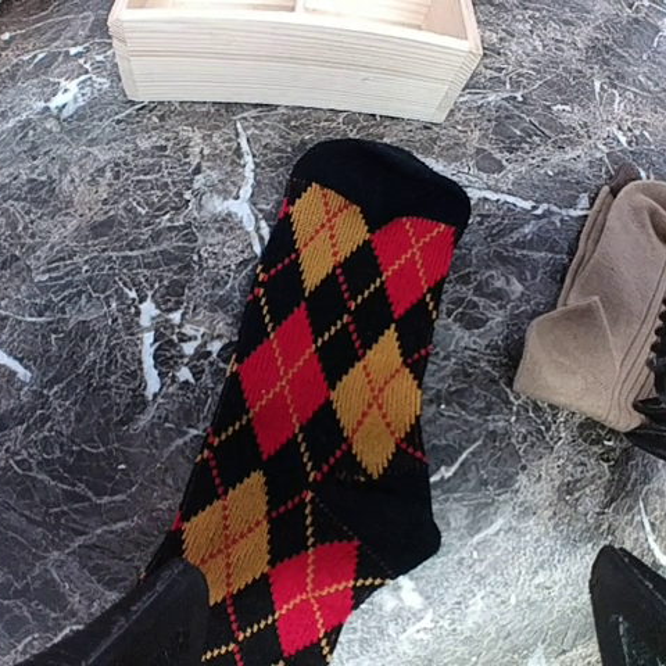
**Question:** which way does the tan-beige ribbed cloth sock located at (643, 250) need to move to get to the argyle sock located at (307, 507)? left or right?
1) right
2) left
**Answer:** 2

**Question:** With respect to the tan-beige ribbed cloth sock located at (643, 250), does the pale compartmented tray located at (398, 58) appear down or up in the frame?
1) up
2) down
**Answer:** 1

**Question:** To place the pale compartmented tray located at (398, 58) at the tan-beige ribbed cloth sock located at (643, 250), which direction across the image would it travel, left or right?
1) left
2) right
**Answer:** 2

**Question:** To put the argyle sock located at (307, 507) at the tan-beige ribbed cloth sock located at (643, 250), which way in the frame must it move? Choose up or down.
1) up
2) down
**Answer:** 1

